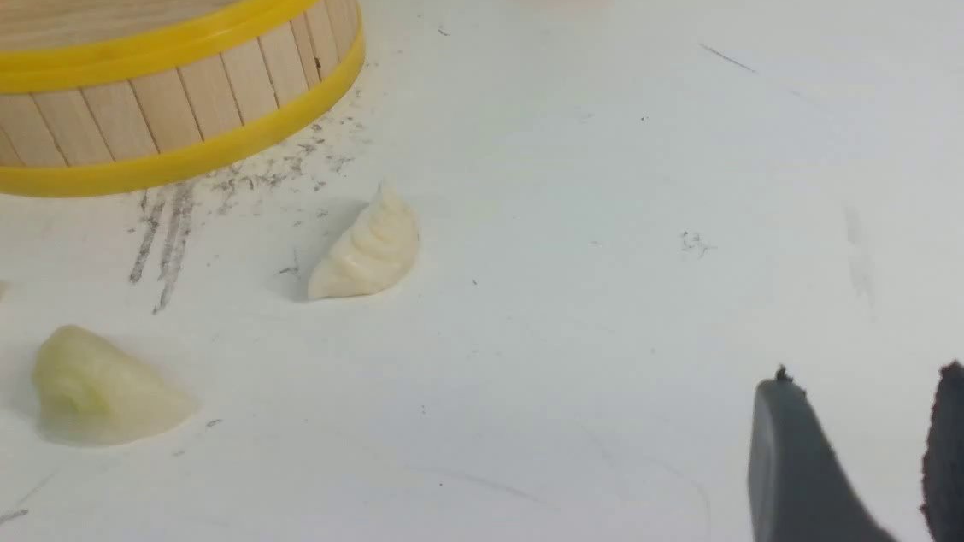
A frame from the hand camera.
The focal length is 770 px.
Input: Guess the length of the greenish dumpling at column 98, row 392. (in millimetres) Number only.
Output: 46
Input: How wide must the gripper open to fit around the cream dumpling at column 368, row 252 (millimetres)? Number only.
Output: 28
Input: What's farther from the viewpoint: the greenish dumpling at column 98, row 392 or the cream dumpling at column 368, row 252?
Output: cream dumpling
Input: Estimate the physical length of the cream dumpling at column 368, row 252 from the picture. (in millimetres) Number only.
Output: 45
